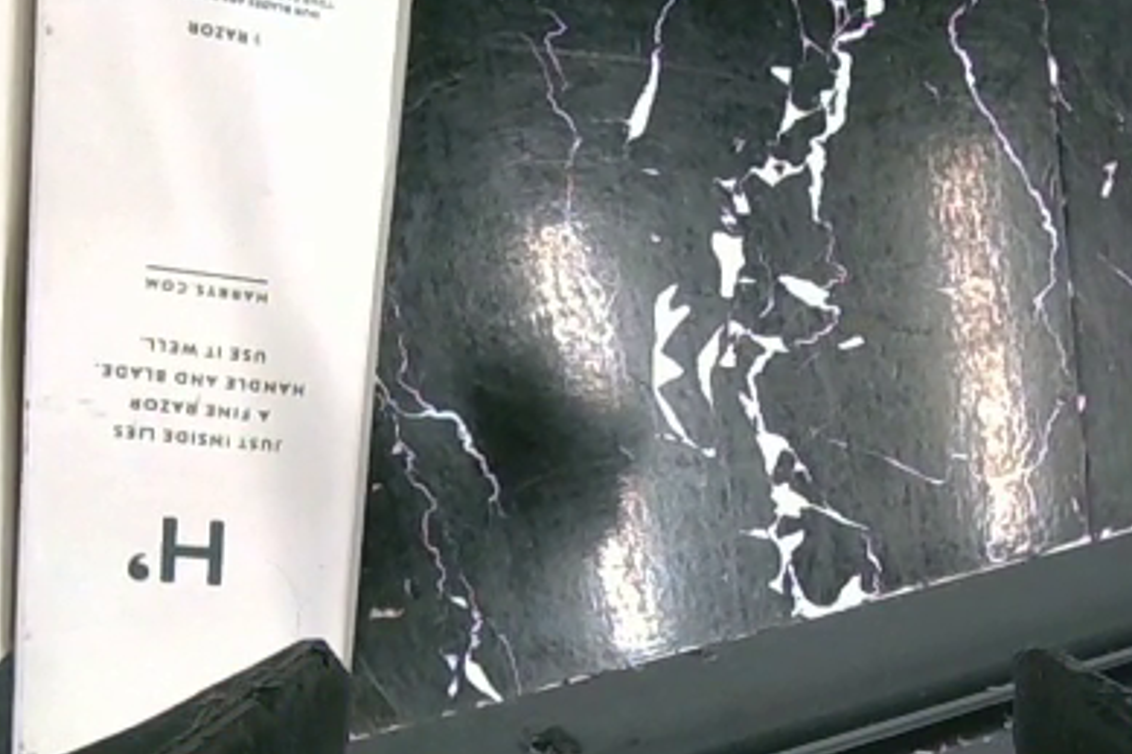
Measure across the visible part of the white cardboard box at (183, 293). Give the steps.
Physical size ≈ 5.7 cm
Edges: (30, 289), (379, 300)
Size in the image = √((379 − 30)² + (300 − 289)²) = 349 px
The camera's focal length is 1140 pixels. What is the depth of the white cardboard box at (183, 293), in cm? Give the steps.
Depth = focal length × physical size ÷ size in the image = 1140 × 5.7 ÷ 349 = 18.6 cm
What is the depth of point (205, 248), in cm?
19.4
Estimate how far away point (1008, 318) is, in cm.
27.7
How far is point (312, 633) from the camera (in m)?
0.214
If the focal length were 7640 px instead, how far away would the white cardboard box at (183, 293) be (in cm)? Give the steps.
Depth = focal length × physical size ÷ size in the image = 7640 × 5.7 ÷ 349 = 124.8 cm
